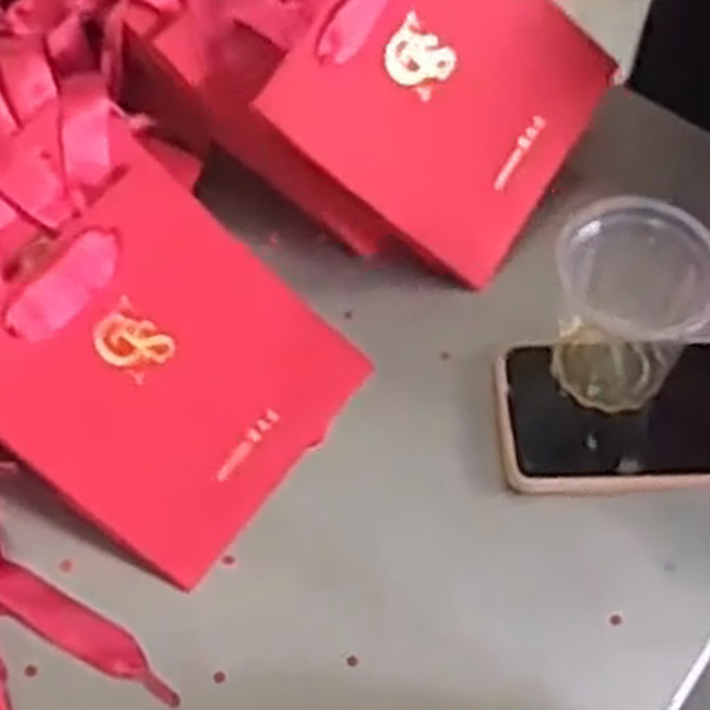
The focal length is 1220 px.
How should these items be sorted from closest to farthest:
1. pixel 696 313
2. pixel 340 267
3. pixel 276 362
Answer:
1. pixel 696 313
2. pixel 276 362
3. pixel 340 267

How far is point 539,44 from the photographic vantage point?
0.618 m

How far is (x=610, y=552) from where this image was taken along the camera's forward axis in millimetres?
524

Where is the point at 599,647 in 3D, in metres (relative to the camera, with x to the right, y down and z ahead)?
(0.104, 0.125, 0.507)

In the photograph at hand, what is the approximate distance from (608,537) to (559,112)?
0.224 meters

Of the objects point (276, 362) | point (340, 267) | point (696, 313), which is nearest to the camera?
point (696, 313)

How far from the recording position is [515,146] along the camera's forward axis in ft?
2.035

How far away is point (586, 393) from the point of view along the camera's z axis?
1.844 feet

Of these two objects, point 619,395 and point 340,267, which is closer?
point 619,395

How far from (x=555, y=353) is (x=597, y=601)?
4.66 inches

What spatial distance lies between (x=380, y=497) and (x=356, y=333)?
9.8 cm

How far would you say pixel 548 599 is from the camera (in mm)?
510

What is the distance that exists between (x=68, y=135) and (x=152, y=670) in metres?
0.241

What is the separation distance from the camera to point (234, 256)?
0.582 metres

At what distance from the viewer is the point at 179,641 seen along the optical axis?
51.3 cm

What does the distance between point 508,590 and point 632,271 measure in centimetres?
15.0

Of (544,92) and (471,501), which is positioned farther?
(544,92)

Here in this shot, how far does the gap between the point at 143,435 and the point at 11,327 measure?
69mm

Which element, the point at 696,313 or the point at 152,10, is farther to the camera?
the point at 152,10

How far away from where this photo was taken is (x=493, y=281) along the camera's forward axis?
0.614m

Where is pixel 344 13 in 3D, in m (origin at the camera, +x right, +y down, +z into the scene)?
(-0.004, -0.154, 0.581)

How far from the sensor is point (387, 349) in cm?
59.7

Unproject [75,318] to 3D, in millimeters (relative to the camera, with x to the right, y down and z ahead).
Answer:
(-119, -14, 544)
